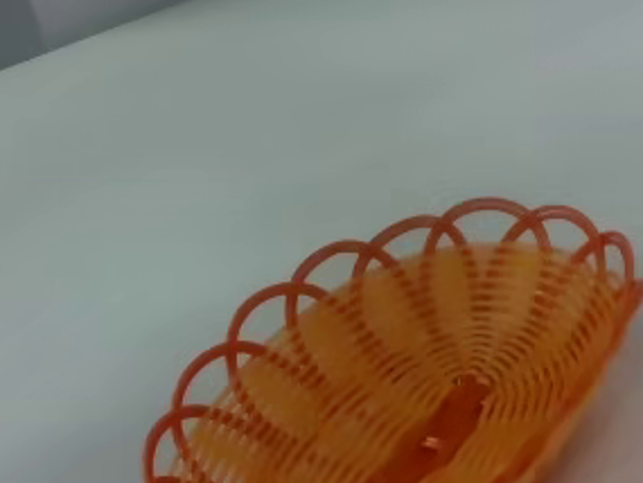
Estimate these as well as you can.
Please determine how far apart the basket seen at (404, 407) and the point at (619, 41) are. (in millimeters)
279
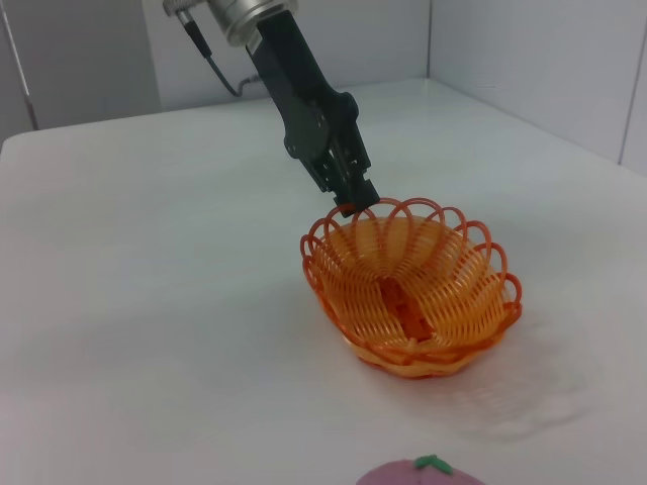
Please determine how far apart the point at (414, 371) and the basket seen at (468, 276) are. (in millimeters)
93
